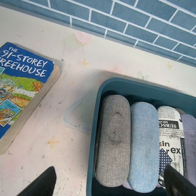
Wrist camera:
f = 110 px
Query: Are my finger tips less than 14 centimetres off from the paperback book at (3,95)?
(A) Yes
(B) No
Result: B
